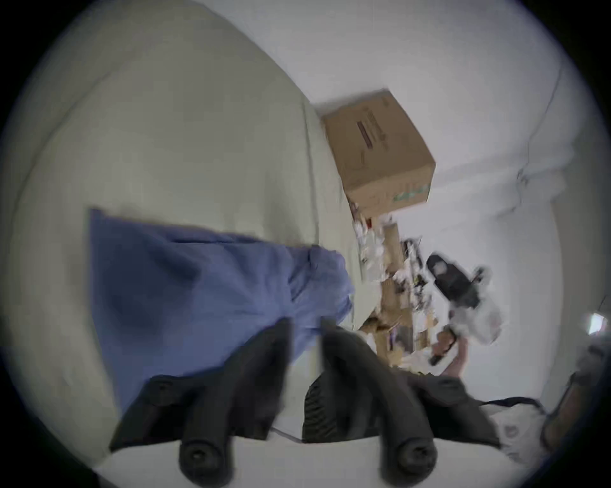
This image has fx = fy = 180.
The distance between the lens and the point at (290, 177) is 36.9 centimetres.
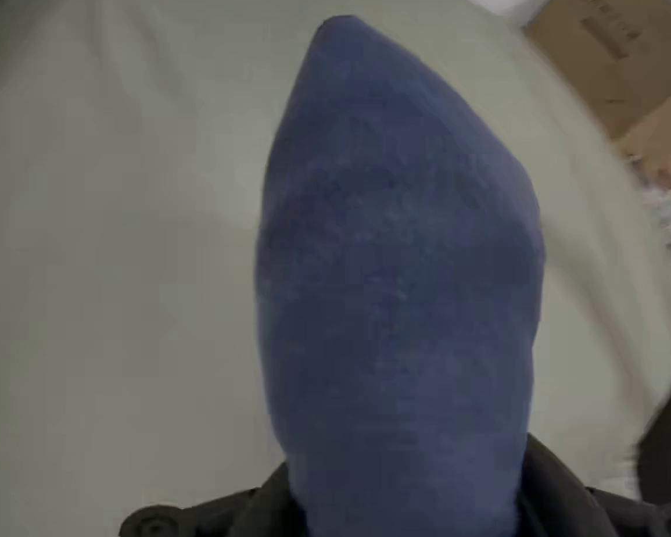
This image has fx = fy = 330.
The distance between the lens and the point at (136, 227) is 20.8 centimetres.
